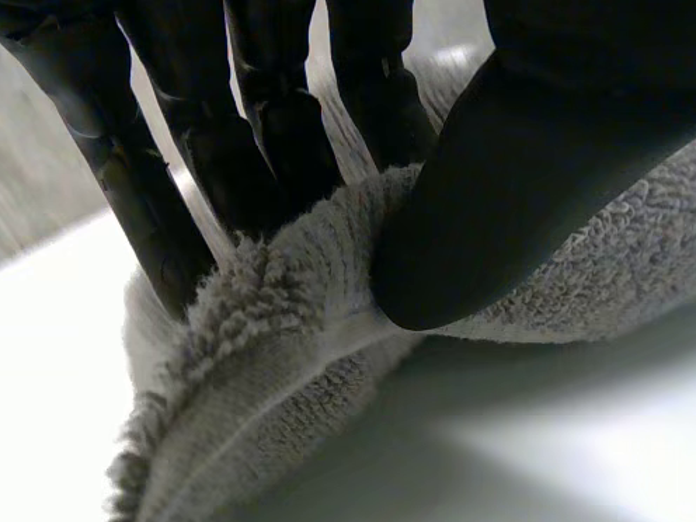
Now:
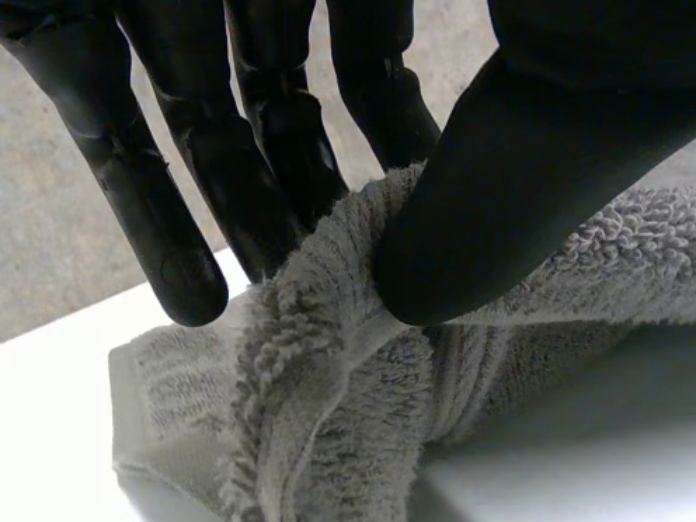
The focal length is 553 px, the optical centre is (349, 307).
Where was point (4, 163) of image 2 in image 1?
out of view
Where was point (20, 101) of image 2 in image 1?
out of view
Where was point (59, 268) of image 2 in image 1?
out of view
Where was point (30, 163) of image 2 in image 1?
out of view
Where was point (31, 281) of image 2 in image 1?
out of view
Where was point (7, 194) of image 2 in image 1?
out of view
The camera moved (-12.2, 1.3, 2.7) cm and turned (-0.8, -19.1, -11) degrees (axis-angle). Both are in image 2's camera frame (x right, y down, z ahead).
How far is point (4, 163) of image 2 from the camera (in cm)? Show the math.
Same point in image 1: out of view, so can't triangulate
Depth by eye ~ 55.5 cm
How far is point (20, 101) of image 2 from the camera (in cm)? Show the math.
Same point in image 1: out of view, so can't triangulate
Depth by eye ~ 54.7 cm
